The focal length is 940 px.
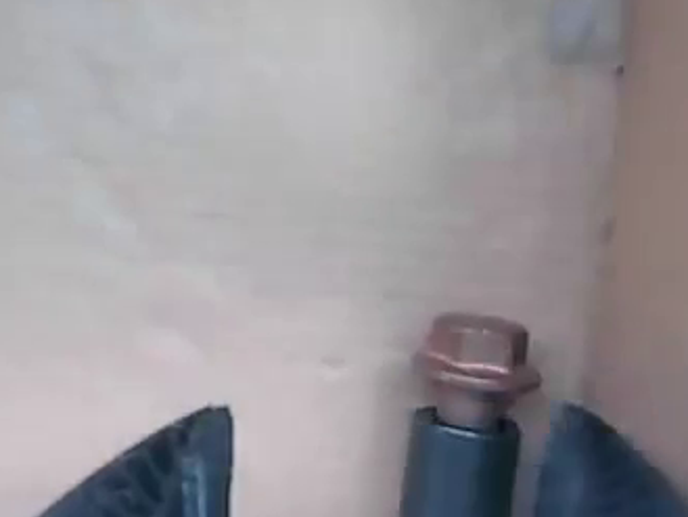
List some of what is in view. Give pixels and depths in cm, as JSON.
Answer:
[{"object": "copper bolt", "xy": [475, 361], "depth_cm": 14.7}]

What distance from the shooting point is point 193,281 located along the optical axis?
17.7 centimetres

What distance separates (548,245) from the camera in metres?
0.17

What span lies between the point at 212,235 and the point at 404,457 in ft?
0.18

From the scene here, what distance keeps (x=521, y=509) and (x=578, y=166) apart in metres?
0.06

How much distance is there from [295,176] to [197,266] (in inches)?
0.98

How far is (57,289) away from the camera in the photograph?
0.18 m

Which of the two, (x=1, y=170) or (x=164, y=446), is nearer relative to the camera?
(x=164, y=446)

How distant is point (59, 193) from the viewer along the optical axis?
18.0cm

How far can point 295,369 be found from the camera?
0.575ft

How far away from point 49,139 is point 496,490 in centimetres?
10.4

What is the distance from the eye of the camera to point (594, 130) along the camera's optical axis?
0.17 metres

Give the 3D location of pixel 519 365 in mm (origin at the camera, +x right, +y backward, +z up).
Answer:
(28, -149, -17)

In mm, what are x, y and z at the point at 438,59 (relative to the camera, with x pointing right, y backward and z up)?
(17, -170, 36)

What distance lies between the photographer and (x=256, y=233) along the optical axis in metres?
0.18

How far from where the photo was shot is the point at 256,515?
0.18m

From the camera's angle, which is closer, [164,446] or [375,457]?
[164,446]

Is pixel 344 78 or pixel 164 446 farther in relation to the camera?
pixel 344 78
